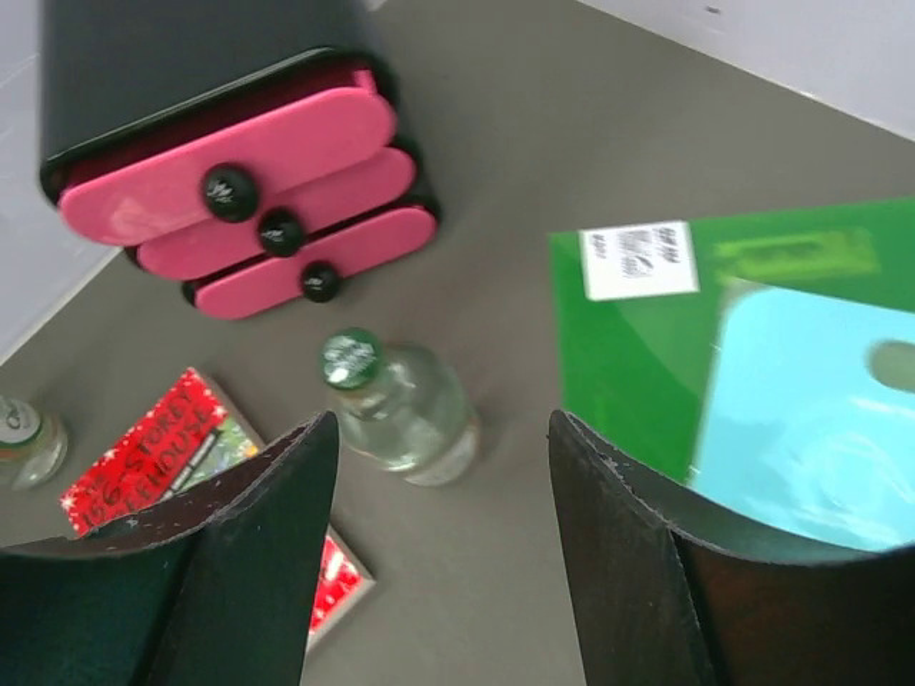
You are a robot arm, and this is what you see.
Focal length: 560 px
Of the two, the red book at (192, 436) and the green cap at (350, 353), the one nearest the camera is the green cap.
The green board at (636, 356) lies at roughly 37 cm from the camera.
